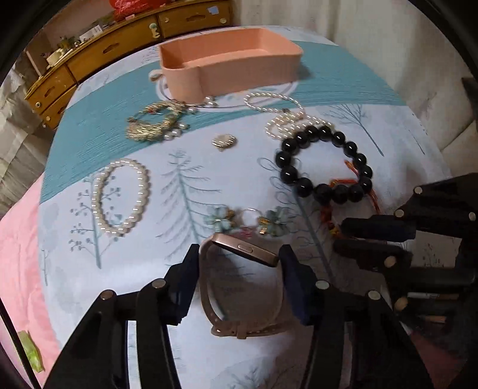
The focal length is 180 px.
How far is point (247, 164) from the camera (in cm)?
15.5
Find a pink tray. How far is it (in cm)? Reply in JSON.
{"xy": [230, 64], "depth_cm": 15.3}
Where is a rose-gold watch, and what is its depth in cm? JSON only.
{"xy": [243, 250], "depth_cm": 11.1}
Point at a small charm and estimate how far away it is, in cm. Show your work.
Location: (224, 141)
Endpoints: (212, 145), (236, 138)
Apparent size = sqrt((236 - 212)^2 + (145 - 138)^2) = 25 px
True size: about 2.3 cm
Depth = focal length * true size / apparent size = 180 * 2.3 / 25 = 16.6 cm
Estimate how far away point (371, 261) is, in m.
0.090
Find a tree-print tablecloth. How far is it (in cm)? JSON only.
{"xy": [185, 185], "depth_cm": 15.0}
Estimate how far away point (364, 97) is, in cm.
19.9
